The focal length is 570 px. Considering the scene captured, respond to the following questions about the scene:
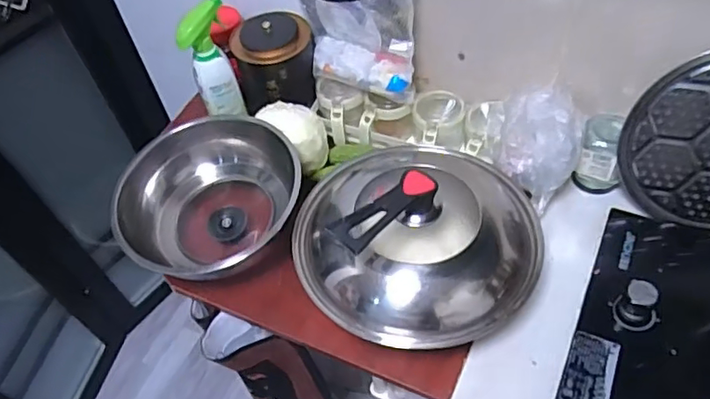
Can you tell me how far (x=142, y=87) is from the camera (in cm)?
130.5

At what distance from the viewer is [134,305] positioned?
1603 millimetres

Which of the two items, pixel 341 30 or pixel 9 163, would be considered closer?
pixel 341 30

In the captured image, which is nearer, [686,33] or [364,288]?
[364,288]

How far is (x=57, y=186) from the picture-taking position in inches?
51.28

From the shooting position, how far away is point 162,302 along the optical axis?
1627 mm

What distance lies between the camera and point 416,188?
66.9 cm

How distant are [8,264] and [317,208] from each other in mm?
846

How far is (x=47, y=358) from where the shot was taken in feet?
4.38

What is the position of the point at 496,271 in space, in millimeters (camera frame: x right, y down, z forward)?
(179, 92, 717)

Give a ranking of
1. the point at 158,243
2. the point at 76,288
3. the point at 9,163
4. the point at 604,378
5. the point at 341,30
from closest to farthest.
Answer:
the point at 604,378, the point at 158,243, the point at 341,30, the point at 9,163, the point at 76,288

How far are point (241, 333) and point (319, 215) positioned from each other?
0.27m

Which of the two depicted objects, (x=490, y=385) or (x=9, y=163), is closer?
(x=490, y=385)

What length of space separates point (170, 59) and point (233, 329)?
67.4 cm

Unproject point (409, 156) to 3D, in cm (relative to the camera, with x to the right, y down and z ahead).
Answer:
(8.7, -6.5, 90.2)

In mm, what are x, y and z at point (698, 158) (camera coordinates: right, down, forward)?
(457, -53, 763)

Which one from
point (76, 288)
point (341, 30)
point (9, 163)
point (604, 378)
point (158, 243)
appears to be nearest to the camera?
point (604, 378)

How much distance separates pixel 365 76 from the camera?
0.90m

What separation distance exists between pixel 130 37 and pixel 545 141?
902 mm

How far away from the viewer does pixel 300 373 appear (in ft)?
3.11

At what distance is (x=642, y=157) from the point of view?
78.9cm

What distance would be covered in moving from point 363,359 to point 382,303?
0.260 ft

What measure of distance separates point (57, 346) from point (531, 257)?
1183 millimetres
